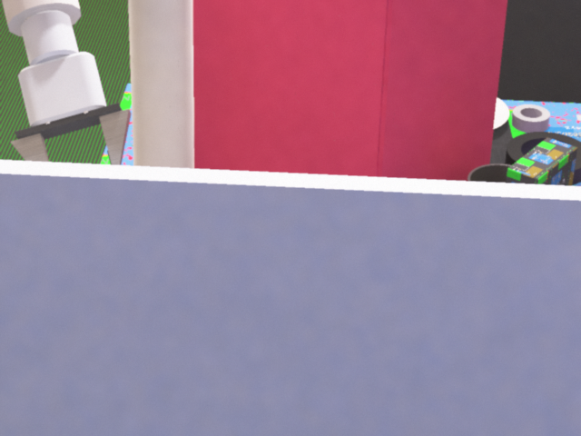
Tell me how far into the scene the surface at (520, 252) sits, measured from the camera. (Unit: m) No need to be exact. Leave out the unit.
1.1
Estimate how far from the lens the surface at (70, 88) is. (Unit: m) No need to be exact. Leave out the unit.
1.2
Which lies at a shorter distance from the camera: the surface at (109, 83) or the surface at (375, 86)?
surface at (375, 86)
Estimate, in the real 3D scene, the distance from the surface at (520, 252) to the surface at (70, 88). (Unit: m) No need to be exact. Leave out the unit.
0.4
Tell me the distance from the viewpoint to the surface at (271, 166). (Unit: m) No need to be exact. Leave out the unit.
1.7
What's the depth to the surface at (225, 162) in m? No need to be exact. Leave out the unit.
1.8
